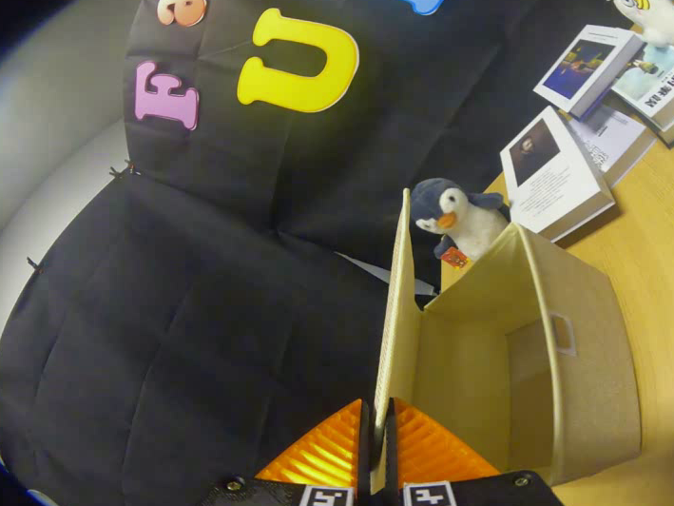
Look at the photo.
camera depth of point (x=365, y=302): 106cm.
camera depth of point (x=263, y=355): 86cm.
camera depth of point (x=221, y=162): 100cm.
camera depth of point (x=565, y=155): 35cm.
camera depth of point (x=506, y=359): 38cm.
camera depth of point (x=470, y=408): 31cm.
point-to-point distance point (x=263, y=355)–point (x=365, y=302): 41cm.
